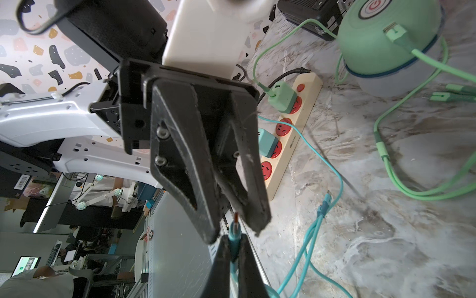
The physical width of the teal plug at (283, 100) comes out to 53 mm.
